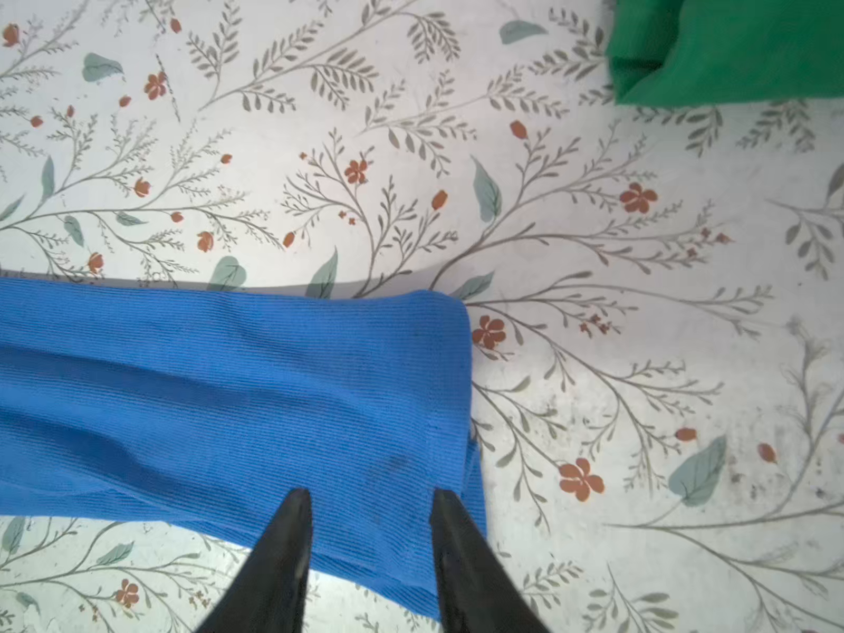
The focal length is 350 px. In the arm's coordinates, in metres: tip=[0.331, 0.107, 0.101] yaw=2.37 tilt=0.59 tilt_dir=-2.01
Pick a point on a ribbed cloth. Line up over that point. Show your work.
Ribbed cloth: at (57, 399)
Where the gripper would land: (403, 432)
Error right in the image ≈ -0.199 m
Error up in the image ≈ 0.011 m
Image right, in the arm's axes = (cos(yaw), sin(yaw)) = (cos(2.37), sin(2.37)) = (-0.717, 0.697)
Image up, in the arm's axes = (-sin(yaw), cos(yaw)) = (-0.697, -0.717)
Move = error right × image right + error up × image up = -0.199 × (-0.717, 0.697) + 0.011 × (-0.697, -0.717) = (0.135, -0.147) m
Target = tip + move = (0.331, 0.107) + (0.135, -0.147) = (0.466, -0.040) m
Distance to move = √(0.135² + (-0.147)²) = 0.200 m
Lined up before moving (within 0.02 m)? 0.200 ≥ 0.02, so no
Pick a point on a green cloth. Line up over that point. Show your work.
Green cloth: at (690, 51)
Where the gripper would land: (403, 432)
Error right in the image ≈ 0.114 m
Error up in the image ≈ 0.143 m
Image right, in the arm's axes = (cos(yaw), sin(yaw)) = (cos(2.37), sin(2.37)) = (-0.717, 0.697)
Image up, in the arm's axes = (-sin(yaw), cos(yaw)) = (-0.697, -0.717)
Move = error right × image right + error up × image up = 0.114 × (-0.717, 0.697) + 0.143 × (-0.697, -0.717) = (-0.181, -0.023) m
Target = tip + move = (0.331, 0.107) + (-0.181, -0.023) = (0.150, 0.084) m
Distance to move = √((-0.181)² + (-0.023)²) = 0.182 m
Lined up before moving (within 0.02 m)? 0.182 ≥ 0.02, so no
